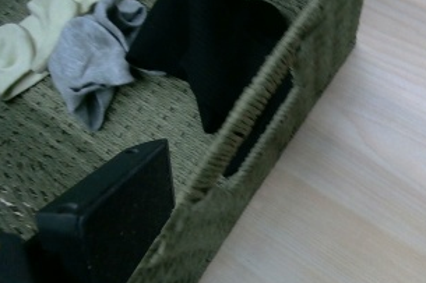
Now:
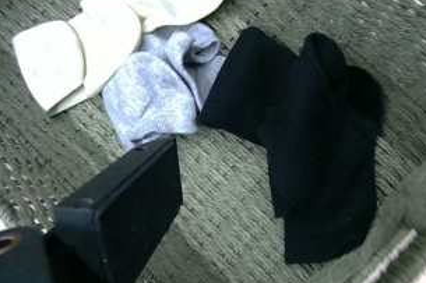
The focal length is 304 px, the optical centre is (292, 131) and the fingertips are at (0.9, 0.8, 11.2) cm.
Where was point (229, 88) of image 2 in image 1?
[150, 30]
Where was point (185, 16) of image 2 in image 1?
out of view
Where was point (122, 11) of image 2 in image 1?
[61, 1]
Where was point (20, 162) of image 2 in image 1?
out of view
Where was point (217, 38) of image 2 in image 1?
[144, 7]
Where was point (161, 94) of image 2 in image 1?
[97, 55]
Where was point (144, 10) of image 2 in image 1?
out of view
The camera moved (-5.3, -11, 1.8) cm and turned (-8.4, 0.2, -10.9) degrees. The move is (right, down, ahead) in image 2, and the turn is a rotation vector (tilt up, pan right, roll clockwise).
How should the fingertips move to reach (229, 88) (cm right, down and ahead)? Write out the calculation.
Match in image 1: (150, 30)
Lens distortion: small
Corrected for the turn = (150, 30) rotated by (8.4, -0.2, 10.9) degrees = (166, -50)
Disparity in y = -50 - 88 = -138 px
Pixels from centre = -50 - 131 = -181 px
Depth = (focal length * move down - pixels from centre * move ahead) / disparity = (304 * (-11) - (-181) * 1.8) / (-138) = (-3344 - (-325.8)) / (-138) = -3018.2 / (-138) = 21.9 cm
Right of the camera = (x - centre x) * depth / focal length = (229 - 292) * 21.9 / 304 = -4.5 cm
Down from the camera = (y - centre y) * depth / focal length = (88 - 131) * 21.9 / 304 = -3.1 cm
Offset = (right, down, depth) - fingertips = (-4.5, -3.1, 21.9) - (0.9, 0.8, 11.2) = (-5.4, -3.9, 10.7) cm
Would the fingertips close on that exact spot? no
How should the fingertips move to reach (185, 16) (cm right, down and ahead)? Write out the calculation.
Match in image 1: out of view, so can't triangulate
Depth by eye ~ 25.1 cm
Right of the camera ~ -8.9 cm
Down from the camera ~ -9.7 cm
Offset = (right, down, depth) - fingertips = (-8.9, -9.7, 25.1) - (0.9, 0.8, 11.2) = (-9.8, -10.5, 13.9) cm
Would the fingertips close on that exact spot? no
